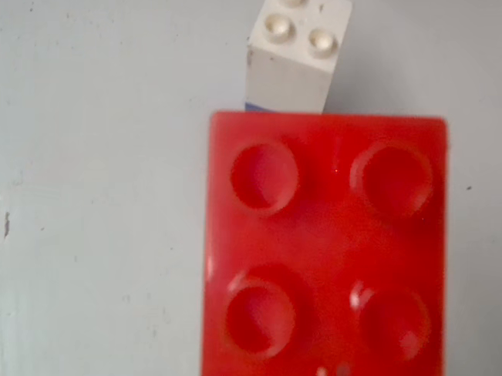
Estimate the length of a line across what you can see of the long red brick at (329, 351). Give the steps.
True span: about 3.0 cm
Endpoints: (202, 349), (442, 353)
Span in pixels = sqrt((442 - 202)^2 + (353 - 349)^2) = 240 px
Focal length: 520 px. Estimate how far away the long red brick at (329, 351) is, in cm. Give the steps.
Depth = focal length * true span / span in pixels = 520 * 3.0 / 240 = 6.5 cm
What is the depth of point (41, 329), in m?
0.203
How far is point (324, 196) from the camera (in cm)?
6.7
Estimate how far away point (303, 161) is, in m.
0.068
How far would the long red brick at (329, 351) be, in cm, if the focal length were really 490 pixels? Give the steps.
Depth = focal length * true span / span in pixels = 490 * 3.0 / 240 = 6.1 cm
